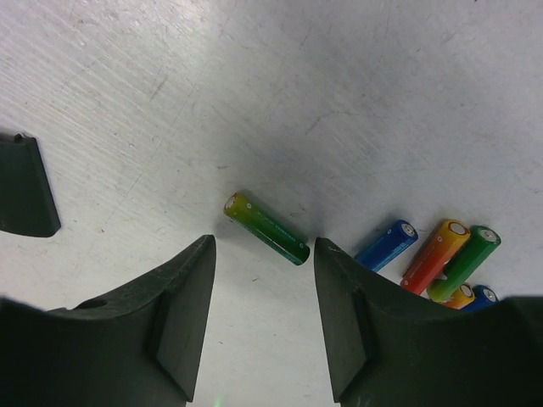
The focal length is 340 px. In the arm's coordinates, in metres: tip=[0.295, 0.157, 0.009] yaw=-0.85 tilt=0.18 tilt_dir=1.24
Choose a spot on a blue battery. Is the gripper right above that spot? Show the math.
Blue battery: pixel (400, 236)
Where the gripper would land: (264, 237)
Offset right in the picture ≈ 0.056 m
Offset up in the picture ≈ 0.015 m
Picture right, in the arm's axes = (cos(yaw), sin(yaw)) = (cos(-0.85), sin(-0.85)) = (0.660, -0.751)
Picture up, in the arm's axes = (-sin(yaw), cos(yaw)) = (0.751, 0.660)
Move = offset right · picture right + offset up · picture up = 0.056 · (0.660, -0.751) + 0.015 · (0.751, 0.660) = (0.048, -0.032) m
Goal = tip + move = (0.295, 0.157) + (0.048, -0.032) = (0.343, 0.125) m
Length of the move = √(0.048² + (-0.032)²) = 0.058 m
Lined up (within 0.02 m)? 0.058 ≥ 0.02, so no
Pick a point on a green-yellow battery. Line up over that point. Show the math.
Green-yellow battery: pixel (243, 211)
Where the gripper would land: (264, 237)
Offset right in the picture ≈ -0.008 m
Offset up in the picture ≈ 0.021 m
Picture right, in the arm's axes = (cos(yaw), sin(yaw)) = (cos(-0.85), sin(-0.85)) = (0.660, -0.751)
Picture up, in the arm's axes = (-sin(yaw), cos(yaw)) = (0.751, 0.660)
Move = offset right · picture right + offset up · picture up = -0.008 · (0.660, -0.751) + 0.021 · (0.751, 0.660) = (0.010, 0.020) m
Goal = tip + move = (0.295, 0.157) + (0.010, 0.020) = (0.305, 0.177) m
Length of the move = √(0.010² + 0.020²) = 0.022 m
Lined up before the move (within 0.02 m)? 0.022 ≥ 0.02, so no
